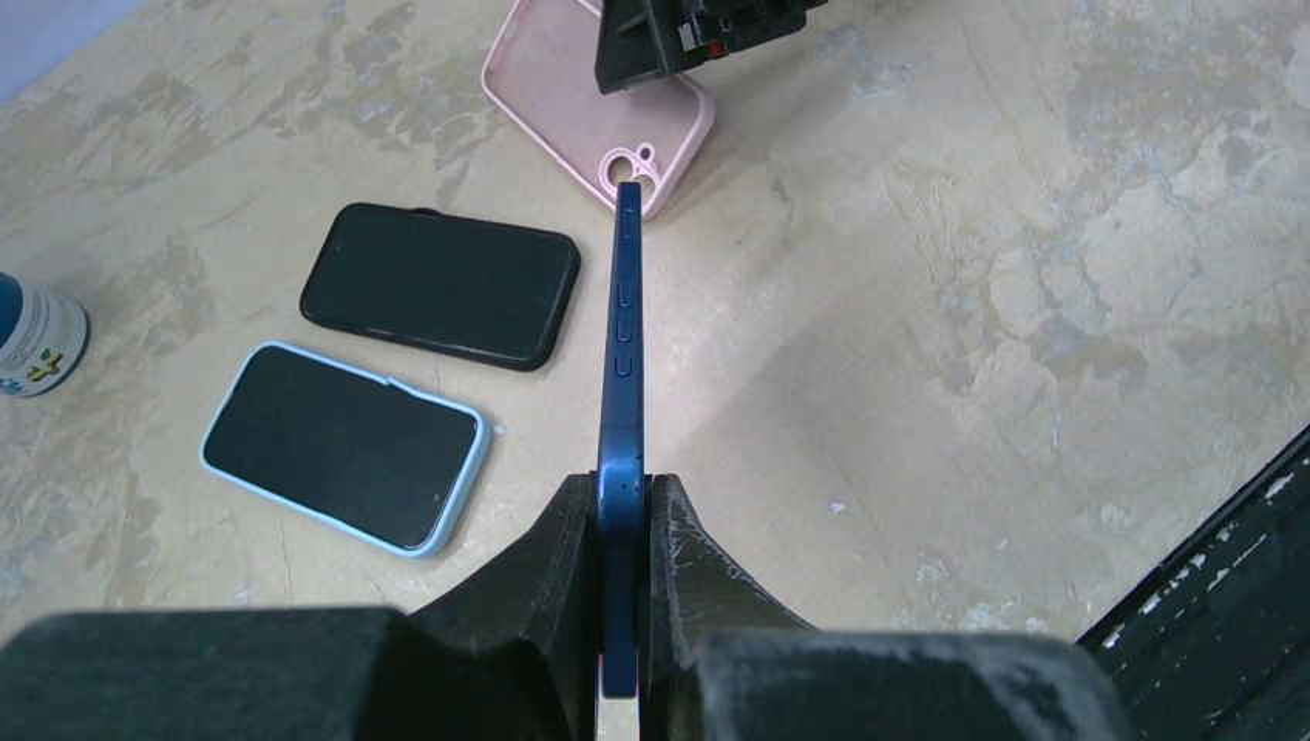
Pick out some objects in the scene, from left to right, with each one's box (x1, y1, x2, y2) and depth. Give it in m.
blue and white container: [0, 272, 90, 397]; 0.372 m
black smartphone: [300, 204, 581, 370]; 0.340 m

